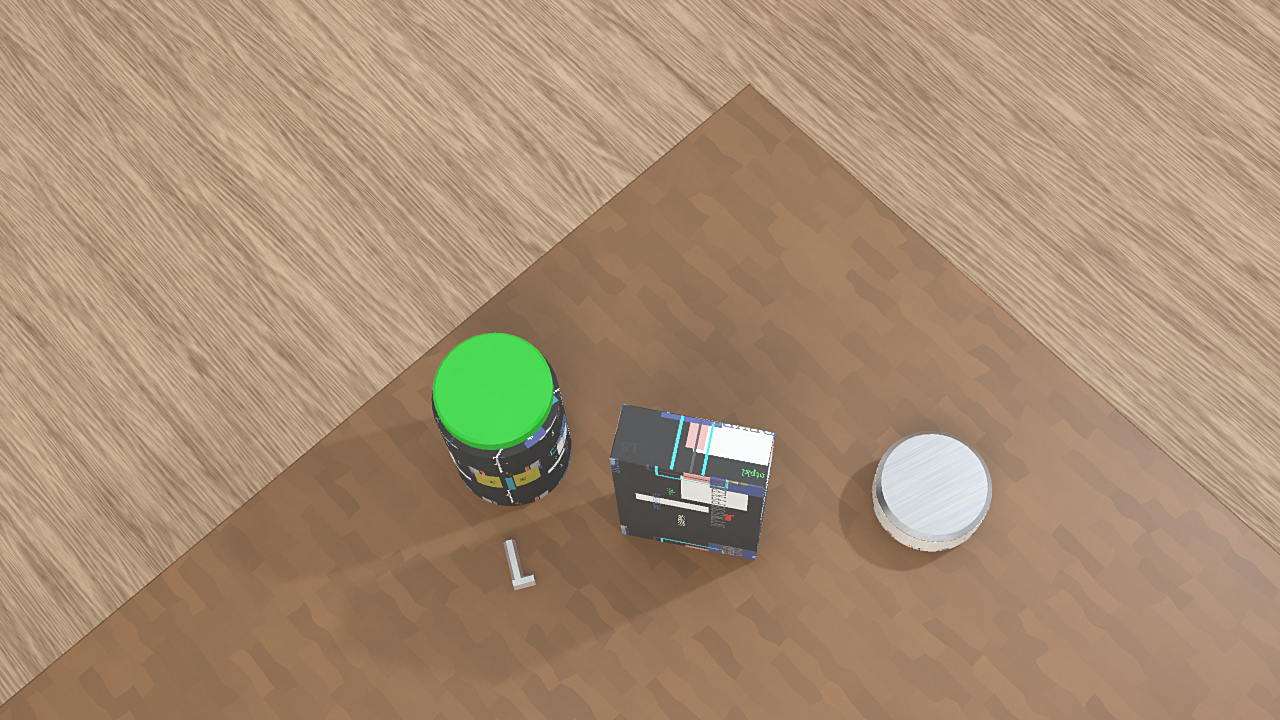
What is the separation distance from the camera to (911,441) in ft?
3.805

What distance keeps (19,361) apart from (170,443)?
257 mm

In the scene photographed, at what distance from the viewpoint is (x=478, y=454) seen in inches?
42.44

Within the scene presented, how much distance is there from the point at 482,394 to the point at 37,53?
159.8 cm

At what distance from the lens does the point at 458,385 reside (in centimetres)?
107.7

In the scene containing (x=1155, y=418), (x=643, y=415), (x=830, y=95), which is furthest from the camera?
(x=830, y=95)

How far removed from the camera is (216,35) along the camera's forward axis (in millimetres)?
2370

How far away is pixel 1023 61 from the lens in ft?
7.559

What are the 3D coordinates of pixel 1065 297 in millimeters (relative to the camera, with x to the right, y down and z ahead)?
(584, -86, 2160)

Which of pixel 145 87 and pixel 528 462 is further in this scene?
pixel 145 87

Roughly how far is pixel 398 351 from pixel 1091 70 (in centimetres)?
108.0

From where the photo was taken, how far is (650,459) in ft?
3.321

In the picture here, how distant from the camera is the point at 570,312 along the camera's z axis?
124.7 cm

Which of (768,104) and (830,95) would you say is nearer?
(768,104)

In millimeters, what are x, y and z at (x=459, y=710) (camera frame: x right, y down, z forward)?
(-130, 252, 1132)

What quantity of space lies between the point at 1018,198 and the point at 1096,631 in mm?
1180

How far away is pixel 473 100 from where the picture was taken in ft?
7.584
